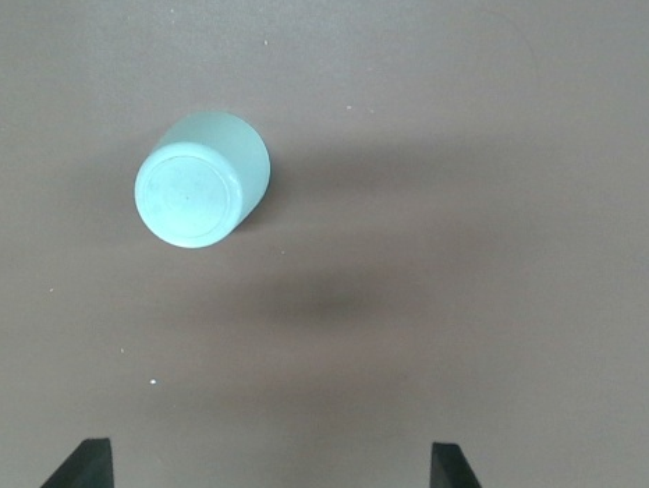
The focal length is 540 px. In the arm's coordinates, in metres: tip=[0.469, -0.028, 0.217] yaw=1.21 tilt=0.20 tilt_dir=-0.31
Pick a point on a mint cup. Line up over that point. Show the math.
Mint cup: pixel (202, 180)
Spot straight below the gripper: (290, 245)
Error right in the picture ≈ -0.042 m
Error up in the picture ≈ 0.061 m
Picture right, in the arm's axes = (cos(yaw), sin(yaw)) = (cos(1.21), sin(1.21)) = (0.353, 0.936)
Picture up, in the arm's axes = (-sin(yaw), cos(yaw)) = (-0.936, 0.353)
Move = error right × picture right + error up × picture up = -0.042 × (0.353, 0.936) + 0.061 × (-0.936, 0.353) = (-0.072, -0.018) m
Goal = tip + move = (0.469, -0.028) + (-0.072, -0.018) = (0.397, -0.046) m
Length of the move = √((-0.072)² + (-0.018)²) = 0.074 m
Lined up already (within 0.02 m)? 0.074 ≥ 0.02, so no
